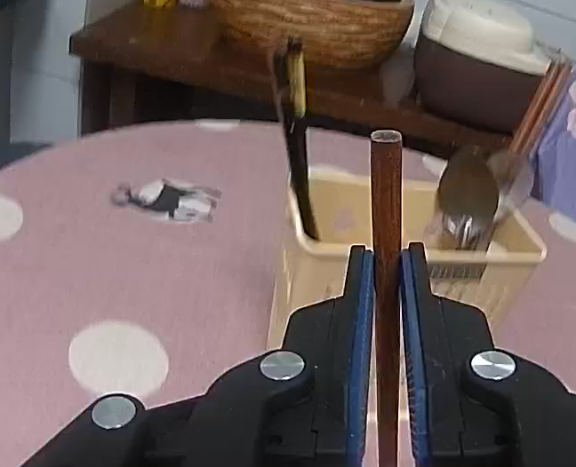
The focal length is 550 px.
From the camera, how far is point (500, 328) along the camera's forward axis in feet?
1.503

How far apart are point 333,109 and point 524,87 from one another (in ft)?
1.021

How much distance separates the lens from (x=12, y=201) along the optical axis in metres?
0.468

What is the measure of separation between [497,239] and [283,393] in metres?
0.280

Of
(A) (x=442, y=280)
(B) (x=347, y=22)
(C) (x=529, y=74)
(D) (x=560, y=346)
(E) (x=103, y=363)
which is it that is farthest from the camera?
(B) (x=347, y=22)

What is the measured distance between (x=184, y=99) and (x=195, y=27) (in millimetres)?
143

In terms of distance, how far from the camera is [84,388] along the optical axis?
13.30 inches

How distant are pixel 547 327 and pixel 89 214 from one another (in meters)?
0.433

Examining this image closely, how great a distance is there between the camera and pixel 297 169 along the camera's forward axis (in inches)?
11.34

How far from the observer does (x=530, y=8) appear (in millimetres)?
1140

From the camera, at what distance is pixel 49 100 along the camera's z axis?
995 millimetres

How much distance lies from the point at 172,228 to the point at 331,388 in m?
0.430

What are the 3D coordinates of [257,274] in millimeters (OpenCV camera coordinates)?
(-27, 36, 469)

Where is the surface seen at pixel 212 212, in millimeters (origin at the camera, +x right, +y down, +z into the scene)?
(-73, -19, 528)

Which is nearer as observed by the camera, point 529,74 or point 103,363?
point 103,363

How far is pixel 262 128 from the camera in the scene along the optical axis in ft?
2.299

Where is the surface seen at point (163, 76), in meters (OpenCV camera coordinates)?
(-0.215, -0.252, 0.872)

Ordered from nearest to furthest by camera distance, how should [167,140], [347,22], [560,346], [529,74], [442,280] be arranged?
1. [442,280]
2. [560,346]
3. [167,140]
4. [529,74]
5. [347,22]

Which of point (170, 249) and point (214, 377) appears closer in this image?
point (214, 377)

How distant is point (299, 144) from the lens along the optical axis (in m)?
0.283

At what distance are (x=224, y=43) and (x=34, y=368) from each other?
0.750m

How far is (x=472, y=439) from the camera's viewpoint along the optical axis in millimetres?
71

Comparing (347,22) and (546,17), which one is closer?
(347,22)
